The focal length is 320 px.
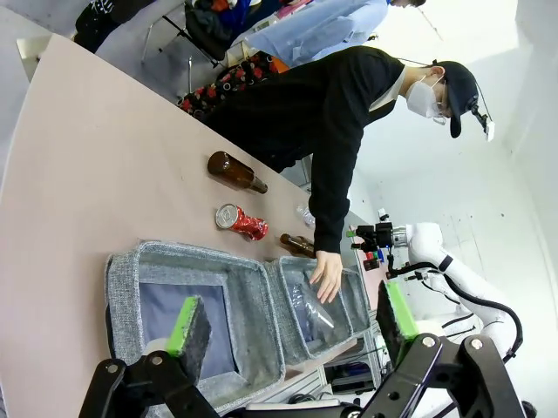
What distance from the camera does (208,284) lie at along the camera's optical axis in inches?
20.86

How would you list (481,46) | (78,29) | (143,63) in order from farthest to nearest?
(481,46) > (143,63) > (78,29)

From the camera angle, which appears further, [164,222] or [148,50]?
[148,50]

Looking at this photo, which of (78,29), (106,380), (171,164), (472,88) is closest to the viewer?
(106,380)

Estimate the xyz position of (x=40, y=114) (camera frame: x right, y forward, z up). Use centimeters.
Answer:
(-32.1, 32.5, 13.4)

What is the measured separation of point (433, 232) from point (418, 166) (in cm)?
276.9

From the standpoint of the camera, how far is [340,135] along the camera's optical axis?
2.382 feet

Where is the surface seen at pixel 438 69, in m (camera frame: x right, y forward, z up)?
(0.441, 0.731, 0.398)

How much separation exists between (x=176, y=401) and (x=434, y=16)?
118.46 inches

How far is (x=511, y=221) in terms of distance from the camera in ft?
9.14

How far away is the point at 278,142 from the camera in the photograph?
920mm

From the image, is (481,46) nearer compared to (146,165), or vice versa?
(146,165)

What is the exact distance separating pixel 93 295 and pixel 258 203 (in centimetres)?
51.3

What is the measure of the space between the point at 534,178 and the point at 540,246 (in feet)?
2.52

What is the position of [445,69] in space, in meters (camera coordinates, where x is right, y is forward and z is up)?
(0.457, 0.723, 0.397)

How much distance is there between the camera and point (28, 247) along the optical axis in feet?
0.91

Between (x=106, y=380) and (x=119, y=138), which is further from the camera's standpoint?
(x=119, y=138)

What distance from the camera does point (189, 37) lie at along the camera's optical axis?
1915mm

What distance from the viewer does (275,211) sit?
2.884 feet

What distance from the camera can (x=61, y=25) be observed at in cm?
118.2

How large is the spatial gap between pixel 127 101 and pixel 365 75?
55.8 cm

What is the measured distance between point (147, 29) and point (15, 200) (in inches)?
84.66

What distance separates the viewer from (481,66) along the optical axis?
2.38 meters
